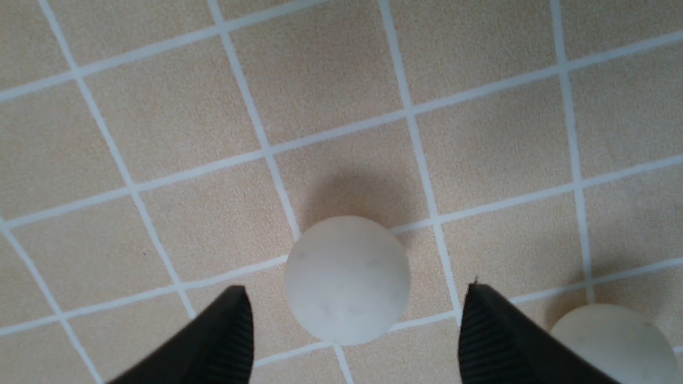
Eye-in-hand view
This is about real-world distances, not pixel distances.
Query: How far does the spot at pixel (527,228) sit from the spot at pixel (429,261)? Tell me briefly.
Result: Just about 35 mm.
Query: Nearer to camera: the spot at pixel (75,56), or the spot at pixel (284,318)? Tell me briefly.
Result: That's the spot at pixel (75,56).
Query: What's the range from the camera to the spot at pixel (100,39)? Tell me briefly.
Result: 147 mm or so.
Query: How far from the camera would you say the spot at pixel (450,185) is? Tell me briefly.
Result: Around 164 mm.
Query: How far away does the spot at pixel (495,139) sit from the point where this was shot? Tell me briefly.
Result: Around 158 mm.
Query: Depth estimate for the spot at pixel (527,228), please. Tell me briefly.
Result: It's 170 mm away.
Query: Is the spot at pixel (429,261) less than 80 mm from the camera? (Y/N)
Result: N
